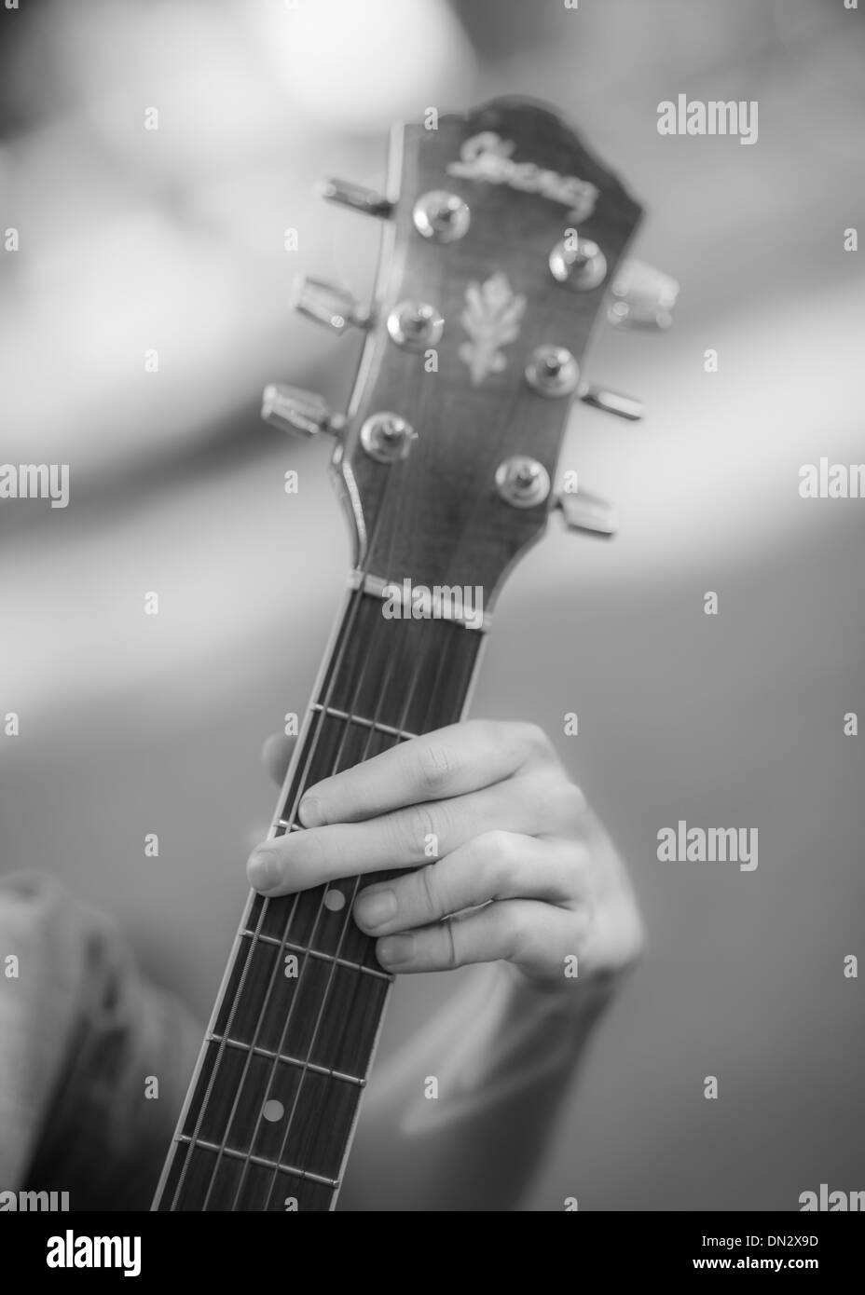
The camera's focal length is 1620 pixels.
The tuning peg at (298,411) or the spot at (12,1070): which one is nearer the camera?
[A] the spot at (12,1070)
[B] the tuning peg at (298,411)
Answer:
B
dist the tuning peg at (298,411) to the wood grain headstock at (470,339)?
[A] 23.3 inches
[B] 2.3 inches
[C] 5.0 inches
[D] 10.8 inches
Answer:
B
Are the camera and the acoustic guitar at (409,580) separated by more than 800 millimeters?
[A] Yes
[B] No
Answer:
B
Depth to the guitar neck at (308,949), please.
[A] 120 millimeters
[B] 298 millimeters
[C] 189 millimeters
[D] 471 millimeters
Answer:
D
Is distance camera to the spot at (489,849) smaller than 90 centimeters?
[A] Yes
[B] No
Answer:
A
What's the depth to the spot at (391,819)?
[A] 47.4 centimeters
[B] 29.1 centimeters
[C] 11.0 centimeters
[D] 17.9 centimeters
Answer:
A
